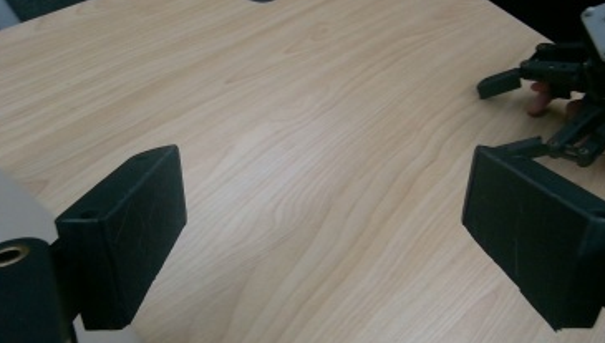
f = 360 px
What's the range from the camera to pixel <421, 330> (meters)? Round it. Roughly 0.26 meters.
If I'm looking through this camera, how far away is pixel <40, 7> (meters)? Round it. 1.27 meters.
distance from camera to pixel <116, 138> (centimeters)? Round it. I'd estimate 30 centimeters.
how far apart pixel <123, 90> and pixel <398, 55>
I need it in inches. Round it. Looks like 12 inches.
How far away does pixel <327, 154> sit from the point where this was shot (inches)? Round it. The camera is 13 inches from pixel <327, 154>.
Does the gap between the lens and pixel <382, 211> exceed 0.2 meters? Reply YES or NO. YES
